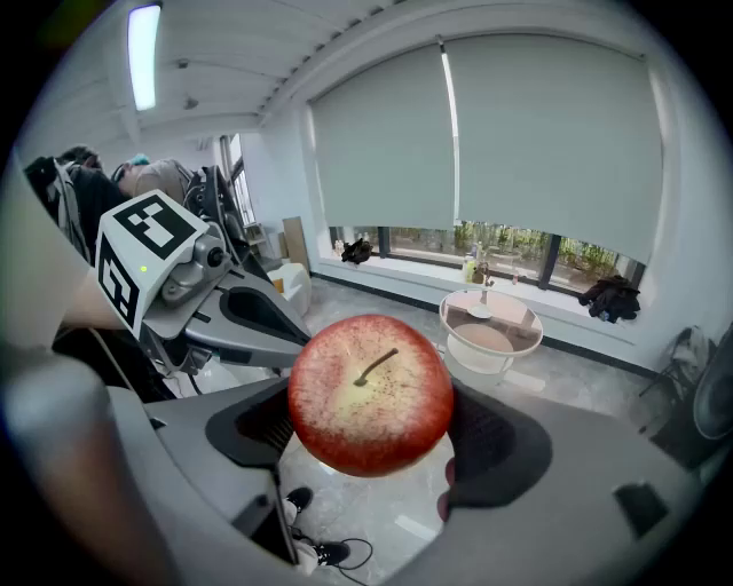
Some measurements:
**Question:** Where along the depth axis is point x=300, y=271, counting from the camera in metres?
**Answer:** 2.05 meters

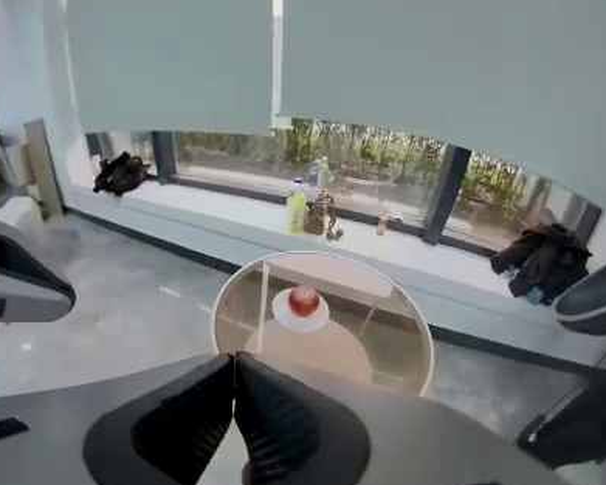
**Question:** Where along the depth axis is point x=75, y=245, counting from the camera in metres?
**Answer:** 1.36 meters

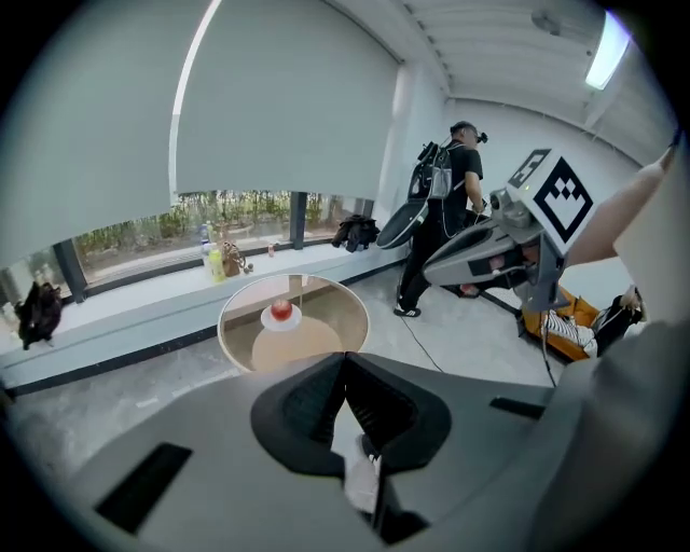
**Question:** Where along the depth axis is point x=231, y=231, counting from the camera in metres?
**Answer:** 1.10 meters

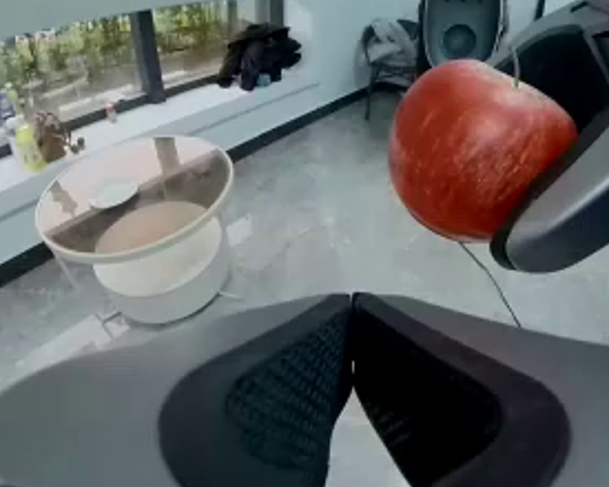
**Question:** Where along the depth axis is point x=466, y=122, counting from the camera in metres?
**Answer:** 0.09 meters

